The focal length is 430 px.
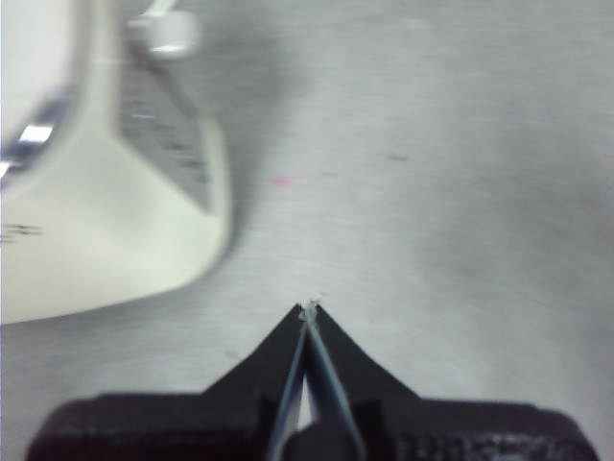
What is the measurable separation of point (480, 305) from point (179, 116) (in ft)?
0.723

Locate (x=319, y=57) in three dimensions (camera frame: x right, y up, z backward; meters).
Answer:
(0.004, 0.146, -0.368)

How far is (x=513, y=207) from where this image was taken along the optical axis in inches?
11.62

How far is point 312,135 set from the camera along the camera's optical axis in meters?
0.344

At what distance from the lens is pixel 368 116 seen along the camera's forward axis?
0.340m

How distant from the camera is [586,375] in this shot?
0.839 feet

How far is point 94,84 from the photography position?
0.587 ft

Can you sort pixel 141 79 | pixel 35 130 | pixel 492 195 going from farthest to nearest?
pixel 492 195 > pixel 141 79 > pixel 35 130

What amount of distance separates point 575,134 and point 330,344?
28.5 cm

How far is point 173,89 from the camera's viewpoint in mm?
257

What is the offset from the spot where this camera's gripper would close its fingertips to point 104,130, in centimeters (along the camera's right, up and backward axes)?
(-8.8, 6.7, -4.7)

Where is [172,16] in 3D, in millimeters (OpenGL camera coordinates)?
(-72, 108, -221)

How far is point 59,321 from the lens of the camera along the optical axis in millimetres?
334

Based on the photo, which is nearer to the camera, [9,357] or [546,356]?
[546,356]

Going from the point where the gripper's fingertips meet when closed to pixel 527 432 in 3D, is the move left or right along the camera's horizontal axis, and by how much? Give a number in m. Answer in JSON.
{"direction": "right", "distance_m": 0.027}

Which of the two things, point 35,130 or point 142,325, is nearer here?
point 35,130

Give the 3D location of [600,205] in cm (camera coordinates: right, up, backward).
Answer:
(18.7, 1.6, -28.5)

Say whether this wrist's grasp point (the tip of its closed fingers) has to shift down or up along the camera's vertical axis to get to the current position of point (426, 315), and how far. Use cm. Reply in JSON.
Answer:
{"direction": "down", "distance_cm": 3.1}

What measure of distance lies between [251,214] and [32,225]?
6.52 inches

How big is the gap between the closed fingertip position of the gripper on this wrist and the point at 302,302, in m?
0.171

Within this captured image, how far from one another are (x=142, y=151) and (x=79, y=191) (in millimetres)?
36

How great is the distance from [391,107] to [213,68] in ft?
0.538

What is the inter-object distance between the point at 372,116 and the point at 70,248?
23.0 centimetres

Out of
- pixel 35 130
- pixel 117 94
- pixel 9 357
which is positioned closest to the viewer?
pixel 35 130

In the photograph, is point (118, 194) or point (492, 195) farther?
point (492, 195)

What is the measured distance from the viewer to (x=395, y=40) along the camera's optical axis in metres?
0.359

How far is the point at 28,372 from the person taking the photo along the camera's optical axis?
326 mm
